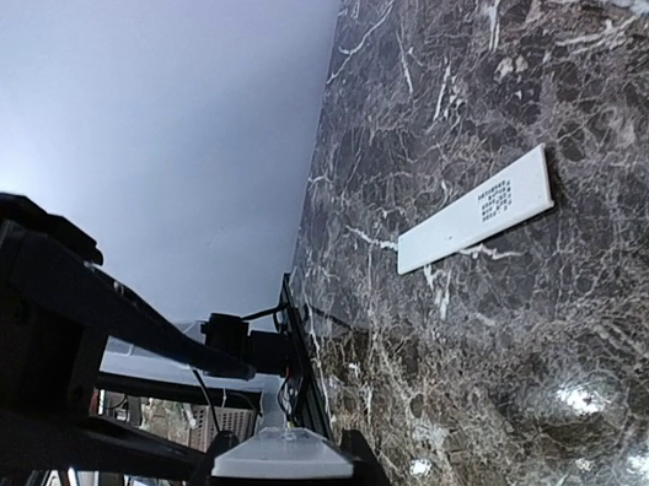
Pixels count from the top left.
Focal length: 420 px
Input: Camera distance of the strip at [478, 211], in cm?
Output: 20.5 centimetres
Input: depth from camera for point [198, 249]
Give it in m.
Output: 0.737 metres
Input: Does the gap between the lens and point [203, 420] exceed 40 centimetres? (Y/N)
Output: Y
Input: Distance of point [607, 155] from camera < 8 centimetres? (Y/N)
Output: N
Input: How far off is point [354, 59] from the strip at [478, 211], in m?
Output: 0.364 metres
